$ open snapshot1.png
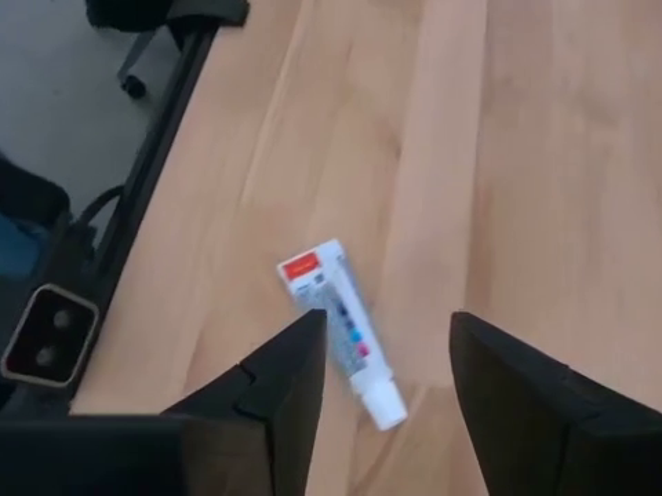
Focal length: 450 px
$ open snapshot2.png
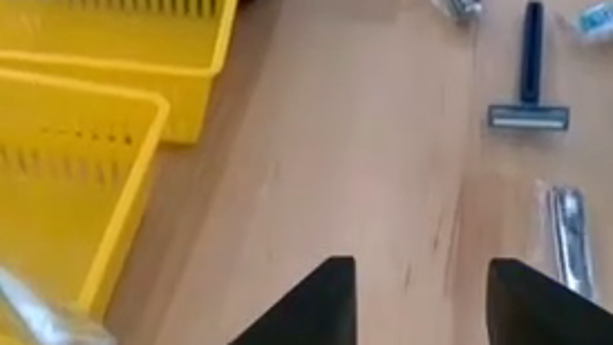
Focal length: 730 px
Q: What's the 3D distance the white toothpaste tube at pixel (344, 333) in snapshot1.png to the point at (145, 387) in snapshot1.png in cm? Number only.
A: 10.9
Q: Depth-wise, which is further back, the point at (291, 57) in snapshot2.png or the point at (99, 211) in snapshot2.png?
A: point at (291, 57) in snapshot2.png
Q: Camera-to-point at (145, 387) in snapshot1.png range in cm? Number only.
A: 23.6
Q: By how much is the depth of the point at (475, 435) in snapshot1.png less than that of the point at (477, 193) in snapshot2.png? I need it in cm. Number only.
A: 25.4
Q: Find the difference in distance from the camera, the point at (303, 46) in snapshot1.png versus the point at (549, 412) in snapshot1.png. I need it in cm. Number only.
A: 26.0
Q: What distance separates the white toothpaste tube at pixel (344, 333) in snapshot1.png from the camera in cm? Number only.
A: 21.5
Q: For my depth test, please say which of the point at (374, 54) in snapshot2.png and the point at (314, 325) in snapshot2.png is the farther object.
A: point at (374, 54) in snapshot2.png
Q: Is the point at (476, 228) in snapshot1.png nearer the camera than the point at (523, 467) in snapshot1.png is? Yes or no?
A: No
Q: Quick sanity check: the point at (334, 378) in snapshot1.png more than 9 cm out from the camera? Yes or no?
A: Yes
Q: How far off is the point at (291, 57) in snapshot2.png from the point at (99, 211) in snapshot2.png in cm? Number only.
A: 13.9
